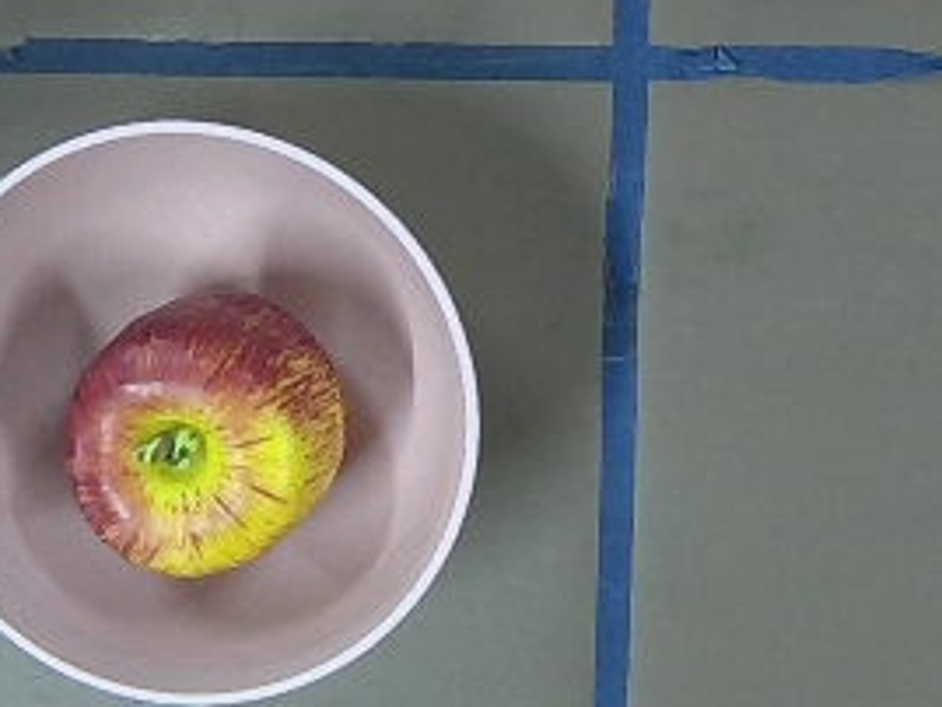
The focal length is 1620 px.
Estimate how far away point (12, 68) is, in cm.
47.0
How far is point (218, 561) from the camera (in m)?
0.410
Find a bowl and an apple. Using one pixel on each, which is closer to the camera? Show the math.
Bowl: pixel (120, 222), depth ≈ 46.0 cm
Apple: pixel (208, 414), depth ≈ 40.0 cm
Depths: 40.0 < 46.0
Answer: apple
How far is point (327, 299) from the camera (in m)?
0.468
